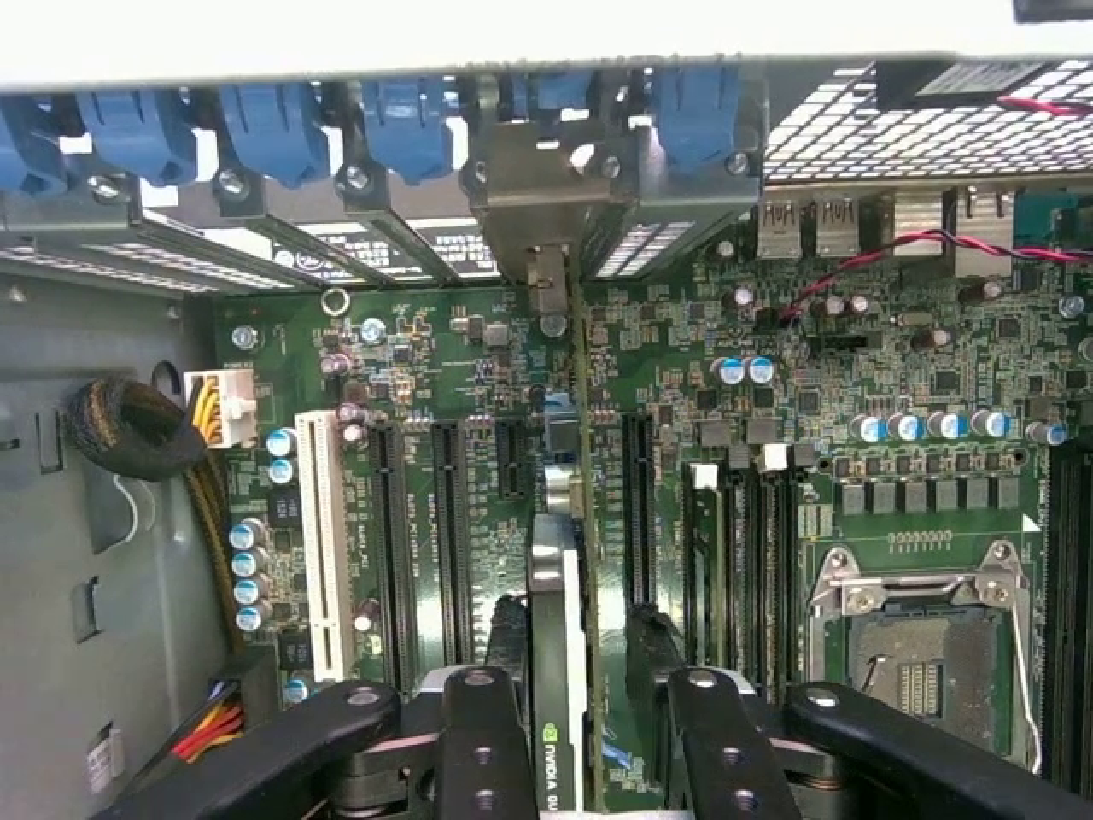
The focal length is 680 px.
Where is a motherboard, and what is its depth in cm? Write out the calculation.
Position in the image: (817, 482)
Endpoints: (250, 557), (1048, 494)
Span in the image = √((1048 − 250)² + (557 − 494)²) = 800 px
True span ≈ 26.7 cm
Depth = focal length × true span ÷ span in the image = 680 × 26.7 ÷ 800 = 22.7 cm
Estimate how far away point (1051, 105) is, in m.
0.11
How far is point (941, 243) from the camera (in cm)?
18.8
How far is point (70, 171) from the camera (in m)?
0.10
